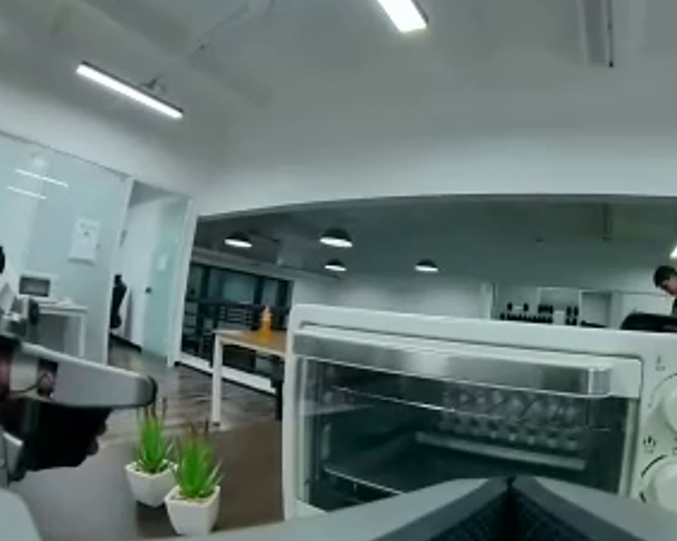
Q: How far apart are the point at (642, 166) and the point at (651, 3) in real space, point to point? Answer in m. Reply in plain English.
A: About 1.21 metres apart.
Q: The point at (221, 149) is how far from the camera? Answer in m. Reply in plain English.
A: That's 5.37 metres.
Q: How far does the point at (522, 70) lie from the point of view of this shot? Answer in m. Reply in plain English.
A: It's roughly 2.64 metres from the lens.
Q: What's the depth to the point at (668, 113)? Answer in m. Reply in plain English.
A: It's 1.83 metres away.
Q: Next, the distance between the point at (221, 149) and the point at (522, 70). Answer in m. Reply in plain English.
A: Around 4.14 metres.
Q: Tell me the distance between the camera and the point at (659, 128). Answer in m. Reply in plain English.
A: It's roughly 1.88 metres from the lens.
